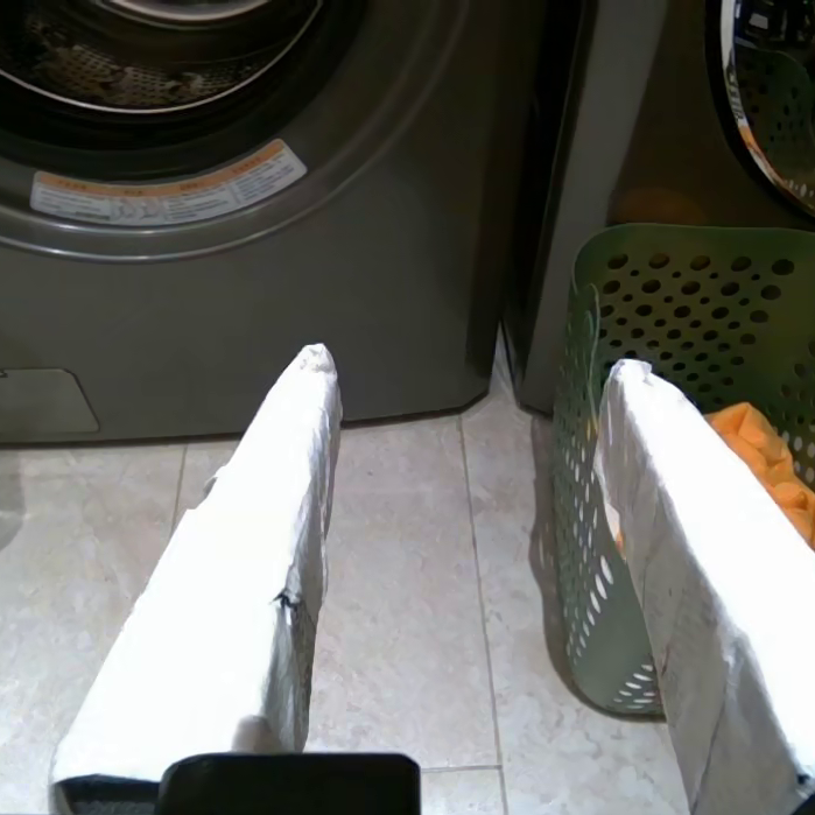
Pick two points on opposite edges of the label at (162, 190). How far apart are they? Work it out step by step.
True size ~ 23.7 cm
Edge pixels: (35, 208), (305, 171)
Apparent size = sqrt((305 - 35)**2 + (208 - 171)**2) = 273 px
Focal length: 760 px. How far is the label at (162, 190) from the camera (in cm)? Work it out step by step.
Depth = focal length * true size / apparent size = 760 * 23.7 / 273 = 66.0 cm
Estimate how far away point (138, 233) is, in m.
0.67
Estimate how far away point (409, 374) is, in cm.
85.0
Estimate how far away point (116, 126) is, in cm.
62.3
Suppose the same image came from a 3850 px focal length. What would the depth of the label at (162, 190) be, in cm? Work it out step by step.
Depth = focal length * true size / apparent size = 3850 * 23.7 / 273 = 334.2 cm
